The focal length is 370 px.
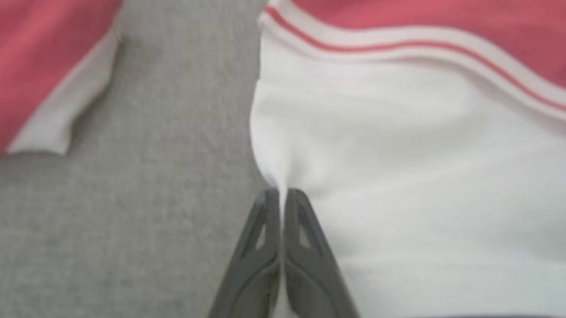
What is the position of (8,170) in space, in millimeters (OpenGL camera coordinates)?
(-91, -4, -121)

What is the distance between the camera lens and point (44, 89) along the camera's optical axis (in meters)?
0.117

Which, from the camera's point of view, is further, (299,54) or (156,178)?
(299,54)

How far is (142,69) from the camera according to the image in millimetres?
146

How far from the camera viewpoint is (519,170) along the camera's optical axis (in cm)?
11.3

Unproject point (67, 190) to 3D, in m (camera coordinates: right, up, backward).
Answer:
(-0.069, -0.010, -0.118)

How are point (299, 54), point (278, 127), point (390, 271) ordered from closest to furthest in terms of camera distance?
point (390, 271)
point (278, 127)
point (299, 54)

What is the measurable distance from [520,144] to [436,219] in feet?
0.133

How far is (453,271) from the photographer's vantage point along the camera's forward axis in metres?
0.101

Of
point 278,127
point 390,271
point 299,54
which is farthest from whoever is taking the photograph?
point 299,54

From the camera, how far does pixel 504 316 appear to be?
0.334ft

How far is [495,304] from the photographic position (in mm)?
98

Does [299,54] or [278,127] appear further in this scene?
[299,54]

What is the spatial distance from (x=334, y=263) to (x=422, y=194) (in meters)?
0.048

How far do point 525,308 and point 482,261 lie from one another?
0.61 inches

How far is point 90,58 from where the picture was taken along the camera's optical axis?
0.129 meters

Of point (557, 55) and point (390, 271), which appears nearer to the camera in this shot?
point (390, 271)

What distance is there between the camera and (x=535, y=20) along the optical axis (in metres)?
0.133

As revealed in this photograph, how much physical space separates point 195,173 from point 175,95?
0.115 feet

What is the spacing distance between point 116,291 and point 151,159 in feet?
0.141

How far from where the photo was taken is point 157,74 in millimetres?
145

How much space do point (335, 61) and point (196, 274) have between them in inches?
3.54

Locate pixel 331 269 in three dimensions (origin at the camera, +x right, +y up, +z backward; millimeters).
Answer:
(10, -23, -76)
